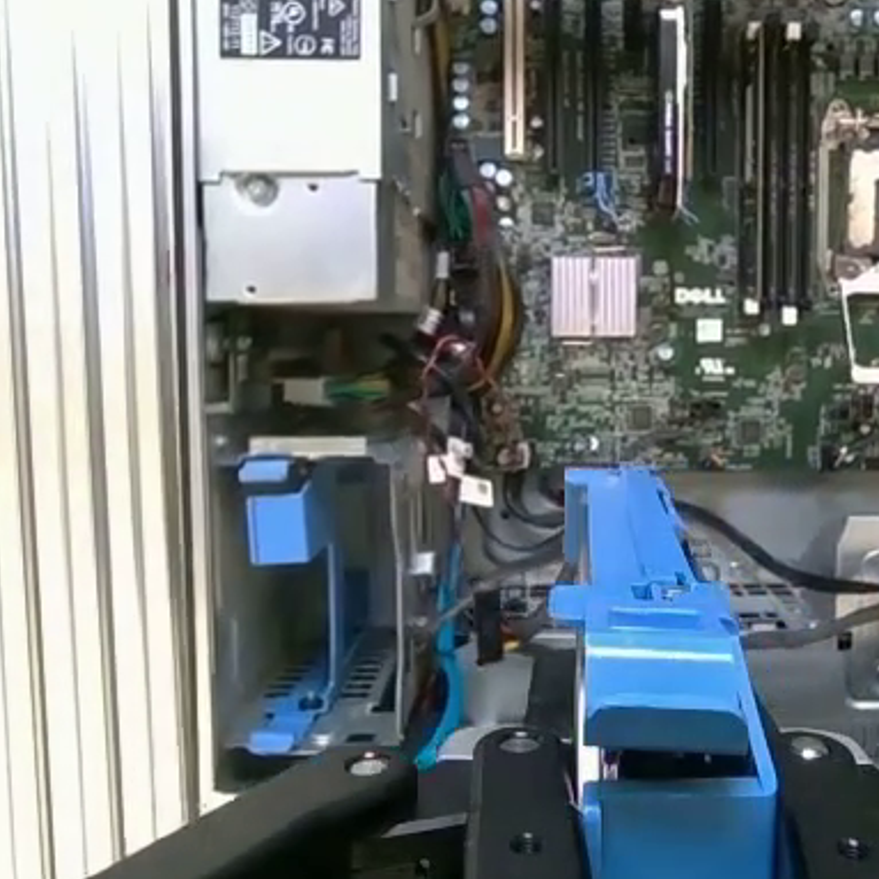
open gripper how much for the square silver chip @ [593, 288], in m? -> 0.045
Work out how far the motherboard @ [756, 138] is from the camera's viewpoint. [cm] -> 48.0
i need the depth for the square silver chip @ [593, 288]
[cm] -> 48.3
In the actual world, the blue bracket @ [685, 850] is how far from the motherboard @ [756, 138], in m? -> 0.434
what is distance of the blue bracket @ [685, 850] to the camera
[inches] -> 4.0
